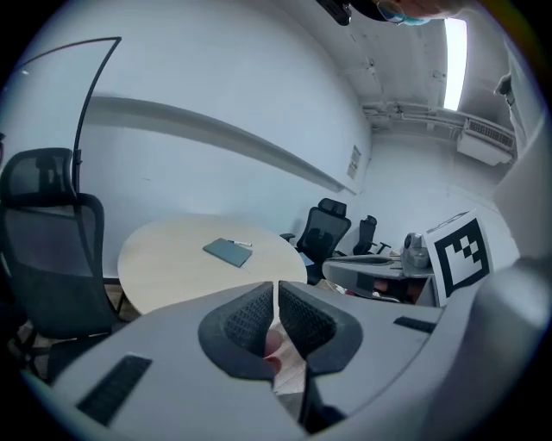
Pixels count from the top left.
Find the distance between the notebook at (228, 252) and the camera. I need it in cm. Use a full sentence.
From the viewpoint of this photo, the notebook at (228, 252) is 63.5 cm away.

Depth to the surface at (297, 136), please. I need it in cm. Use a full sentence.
Looking through the camera, the surface at (297, 136) is about 119.0 cm away.

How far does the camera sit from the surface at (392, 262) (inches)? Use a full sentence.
In this image, the depth of the surface at (392, 262) is roughly 4.7 in.

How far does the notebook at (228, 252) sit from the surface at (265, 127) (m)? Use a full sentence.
As the crow flies, the surface at (265, 127) to the notebook at (228, 252) is 1.013 m.

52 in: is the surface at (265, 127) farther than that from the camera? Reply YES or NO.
NO

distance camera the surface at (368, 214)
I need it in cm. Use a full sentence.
The camera is separated from the surface at (368, 214) by 261.2 cm.

